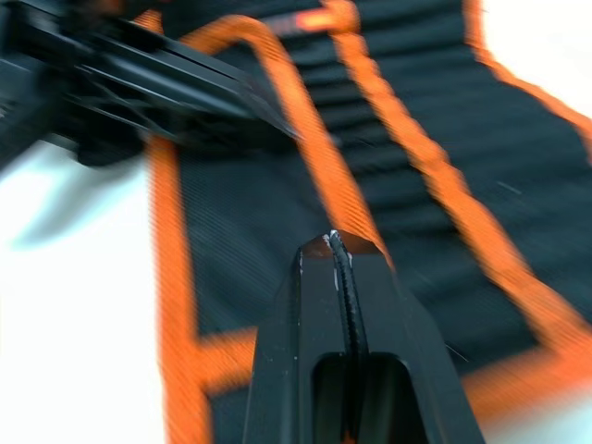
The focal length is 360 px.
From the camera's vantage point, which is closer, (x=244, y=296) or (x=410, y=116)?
(x=244, y=296)

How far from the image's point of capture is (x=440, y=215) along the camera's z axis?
0.386 ft

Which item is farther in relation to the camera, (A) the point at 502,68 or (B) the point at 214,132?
(A) the point at 502,68

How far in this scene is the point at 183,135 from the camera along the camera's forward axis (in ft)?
0.431

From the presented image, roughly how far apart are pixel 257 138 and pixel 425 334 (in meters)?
0.093

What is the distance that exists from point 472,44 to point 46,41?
0.621 ft

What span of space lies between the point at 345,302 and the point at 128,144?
112 mm

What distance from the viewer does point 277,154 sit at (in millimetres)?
136

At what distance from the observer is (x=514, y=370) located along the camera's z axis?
89mm

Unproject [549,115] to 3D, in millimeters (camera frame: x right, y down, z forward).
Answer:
(105, -44, 149)

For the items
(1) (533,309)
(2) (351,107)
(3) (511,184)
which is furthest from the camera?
(2) (351,107)

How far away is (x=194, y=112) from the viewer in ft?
0.405

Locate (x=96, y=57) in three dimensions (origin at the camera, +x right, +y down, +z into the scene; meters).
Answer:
(-0.065, -0.053, 0.116)

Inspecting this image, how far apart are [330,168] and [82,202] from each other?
3.50 inches

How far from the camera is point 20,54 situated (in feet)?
0.358

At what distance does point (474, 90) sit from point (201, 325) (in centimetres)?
15.3

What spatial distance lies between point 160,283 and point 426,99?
0.131m

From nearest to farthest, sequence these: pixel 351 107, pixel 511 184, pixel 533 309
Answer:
pixel 533 309 → pixel 511 184 → pixel 351 107

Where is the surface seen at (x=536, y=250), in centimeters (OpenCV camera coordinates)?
(7.2, 0.9, 10.7)

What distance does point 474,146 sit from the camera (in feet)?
0.442

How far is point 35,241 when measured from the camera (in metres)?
0.120

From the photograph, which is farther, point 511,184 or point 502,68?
point 502,68

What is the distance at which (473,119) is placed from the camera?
0.483ft
